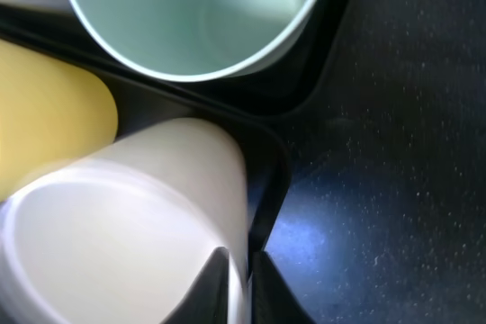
Measured against the claw, the white cup @ (103,238) lies left.
The move that takes the tool tip to the yellow cup @ (38,111), in its own frame, is 3 in to the left, 2 in up and 1 in forward.
The distance from the camera to the white cup @ (103,238) is 4 in.
